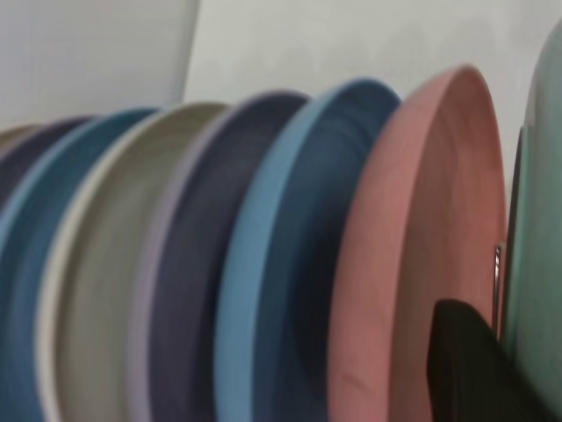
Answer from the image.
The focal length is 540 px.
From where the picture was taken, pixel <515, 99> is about 32.4 cm away.
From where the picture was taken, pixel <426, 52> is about 35.2 cm away.
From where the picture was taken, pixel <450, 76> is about 18.0 cm away.
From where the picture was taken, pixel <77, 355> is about 19.4 cm away.
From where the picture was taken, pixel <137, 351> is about 16.6 cm away.
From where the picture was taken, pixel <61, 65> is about 36.0 cm away.
